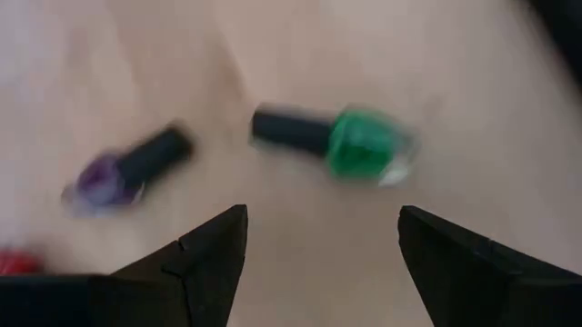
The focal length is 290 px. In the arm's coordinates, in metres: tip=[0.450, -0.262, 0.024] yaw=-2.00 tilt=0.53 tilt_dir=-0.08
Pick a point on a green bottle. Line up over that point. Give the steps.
Green bottle: pixel (365, 143)
Going straight down, the gripper lands at: (322, 213)
Error right in the picture ~ 0.016 m
Error up in the picture ~ 0.024 m
Picture right, in the arm's axes = (cos(yaw), sin(yaw)) = (cos(-2.00), sin(-2.00)) = (-0.416, -0.909)
Picture up, in the arm's axes = (-sin(yaw), cos(yaw)) = (0.909, -0.416)
Move = error right * picture right + error up * picture up = 0.016 * (-0.416, -0.909) + 0.024 * (0.909, -0.416) = (0.015, -0.025) m
New position = tip + move = (0.450, -0.262) + (0.015, -0.025) = (0.465, -0.287) m
Length of the move = sqrt(0.015**2 + (-0.025)**2) = 0.029 m
Lined up before the move (within 0.02 m)? 0.029 >= 0.02, so no
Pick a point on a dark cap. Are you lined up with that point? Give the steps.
Dark cap: pixel (292, 131)
Going straight down, the gripper lands at: (322, 213)
Error right in the picture ~ -0.009 m
Error up in the picture ~ 0.030 m
Picture right, in the arm's axes = (cos(yaw), sin(yaw)) = (cos(-2.00), sin(-2.00)) = (-0.416, -0.909)
Picture up, in the arm's axes = (-sin(yaw), cos(yaw)) = (0.909, -0.416)
Move = error right * picture right + error up * picture up = -0.009 * (-0.416, -0.909) + 0.030 * (0.909, -0.416) = (0.031, -0.004) m
New position = tip + move = (0.450, -0.262) + (0.031, -0.004) = (0.481, -0.266) m
Length of the move = sqrt(0.031**2 + (-0.004)**2) = 0.031 m
Lined up (within 0.02 m)? 0.031 >= 0.02, so no
